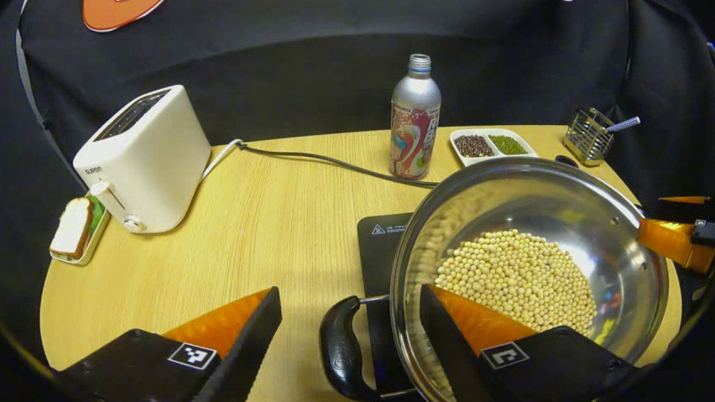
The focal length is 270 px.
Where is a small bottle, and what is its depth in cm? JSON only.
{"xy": [414, 99], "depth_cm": 26.9}
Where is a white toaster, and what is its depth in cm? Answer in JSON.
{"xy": [143, 158], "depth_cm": 23.1}
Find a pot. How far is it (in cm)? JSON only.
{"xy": [534, 195], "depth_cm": 21.5}
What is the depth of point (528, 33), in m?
0.421
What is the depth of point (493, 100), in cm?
55.3
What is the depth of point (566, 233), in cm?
20.5
